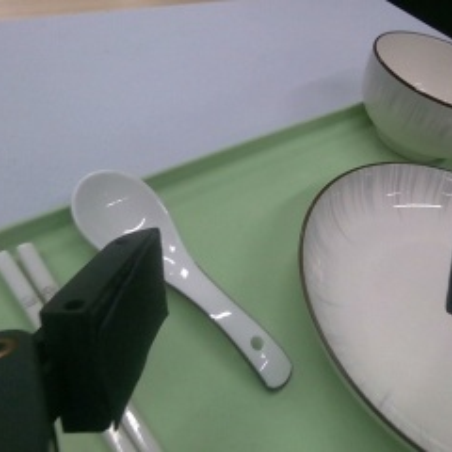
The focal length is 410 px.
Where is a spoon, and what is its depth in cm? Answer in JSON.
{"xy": [115, 204], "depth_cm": 19.9}
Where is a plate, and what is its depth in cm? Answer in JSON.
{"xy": [385, 215], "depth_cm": 25.7}
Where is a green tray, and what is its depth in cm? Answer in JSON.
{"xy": [238, 194], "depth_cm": 24.5}
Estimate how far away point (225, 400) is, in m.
0.166
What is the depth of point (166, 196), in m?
0.230
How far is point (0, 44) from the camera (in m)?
0.290
